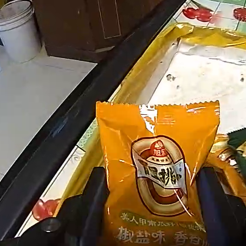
width (the brown oval logo at pixel (157, 166)): 0.023 meters
the brown oval logo at pixel (157, 166) length estimate: 0.036 meters
the brown oval logo at pixel (157, 166) z distance from camera: 0.114 meters
